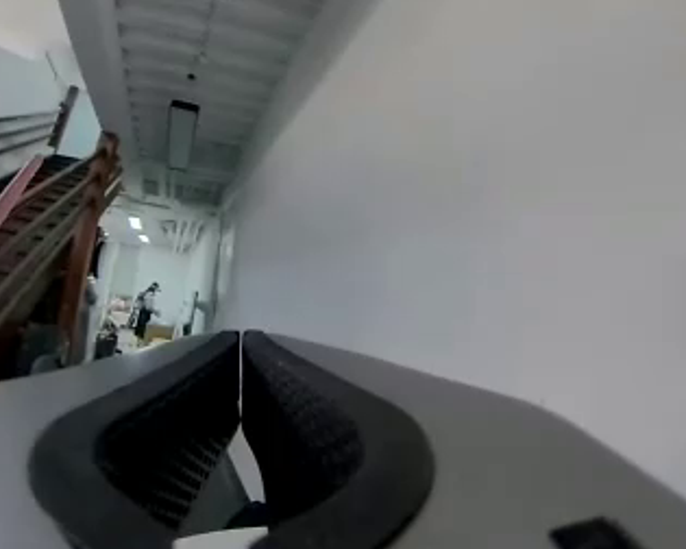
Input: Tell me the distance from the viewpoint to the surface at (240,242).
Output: Depth: 257.6 cm.
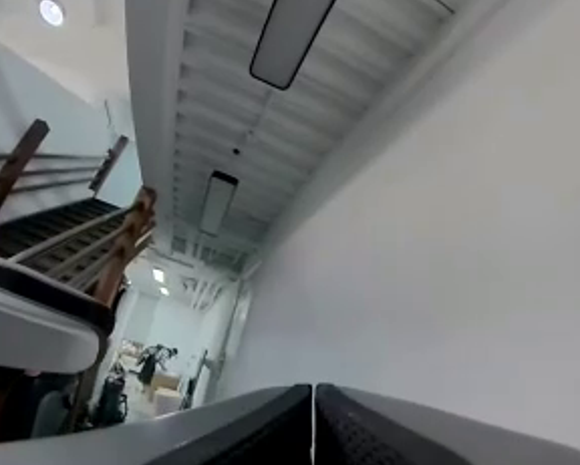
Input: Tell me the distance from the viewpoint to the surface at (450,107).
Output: Depth: 87.1 cm.
